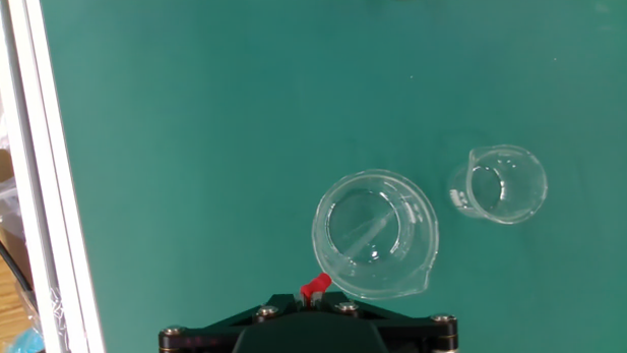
How much distance separates the camera from the aluminium frame rail seen at (28, 176), in m? Leave out the unit.
Answer:
0.439
If you stretched a string from the aluminium frame rail seen at (28, 176) straight to the spot at pixel (607, 170), how long would it be, in m? Leave out the unit.
Answer:
0.536
Is the spot at pixel (607, 170) less than 0.8 m from the camera? Return a boolean.
Answer:
true
Estimate the camera's range to the spot at pixel (487, 40). Give it in m. Leave out the unit.
Answer:
0.428
Estimate the real-world distance between the spot at pixel (487, 40) and the spot at pixel (56, 327). Give it in m. Leave out the unit.
Answer:
0.481
Compute the norm of the vector from the spot at pixel (516, 288) to the spot at pixel (154, 167). Give it in m. Leave out the unit.
Answer:
0.351
How long would a straight line from the spot at pixel (18, 129) to the spot at pixel (197, 245) be, in m? Leave out the unit.
Answer:
0.207
